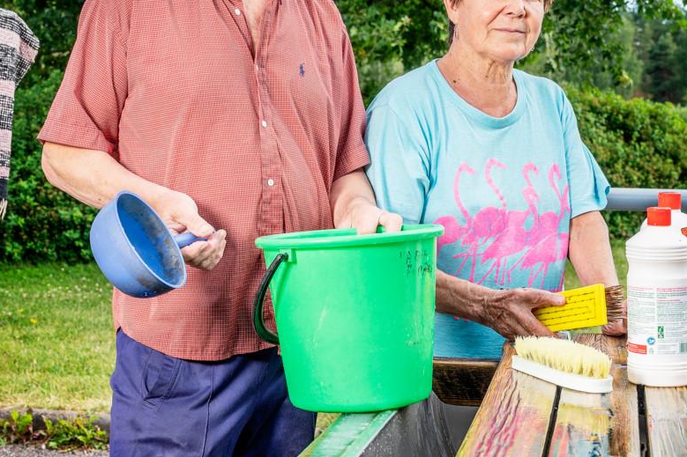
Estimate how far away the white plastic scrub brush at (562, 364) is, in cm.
171.8
